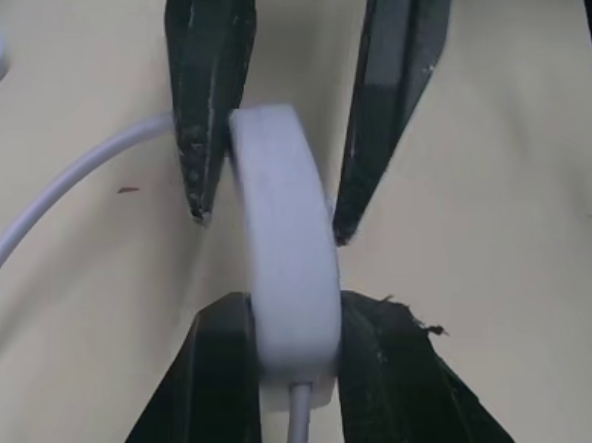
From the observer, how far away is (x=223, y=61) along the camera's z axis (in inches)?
4.52

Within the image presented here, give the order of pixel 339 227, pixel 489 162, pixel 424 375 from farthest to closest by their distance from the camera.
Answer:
1. pixel 489 162
2. pixel 339 227
3. pixel 424 375

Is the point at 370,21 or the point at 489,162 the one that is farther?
the point at 489,162

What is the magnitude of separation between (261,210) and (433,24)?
0.165 ft

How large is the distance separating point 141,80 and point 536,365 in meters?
0.17

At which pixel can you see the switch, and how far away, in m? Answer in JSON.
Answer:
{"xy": [286, 238], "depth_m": 0.092}

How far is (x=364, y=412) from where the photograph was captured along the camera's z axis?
0.08 m

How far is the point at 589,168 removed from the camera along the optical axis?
0.751 feet

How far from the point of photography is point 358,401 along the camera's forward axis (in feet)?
0.26

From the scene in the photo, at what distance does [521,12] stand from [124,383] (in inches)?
9.79

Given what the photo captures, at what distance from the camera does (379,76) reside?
0.11 m

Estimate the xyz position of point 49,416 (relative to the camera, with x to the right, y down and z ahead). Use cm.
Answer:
(-6.4, 5.1, 14.6)

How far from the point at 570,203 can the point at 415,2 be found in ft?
0.42

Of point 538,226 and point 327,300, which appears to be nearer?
point 327,300

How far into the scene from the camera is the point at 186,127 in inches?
4.22

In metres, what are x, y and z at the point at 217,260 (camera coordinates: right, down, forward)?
(-0.024, 0.012, 0.183)

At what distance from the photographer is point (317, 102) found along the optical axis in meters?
0.24

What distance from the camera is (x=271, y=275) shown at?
8.8 centimetres
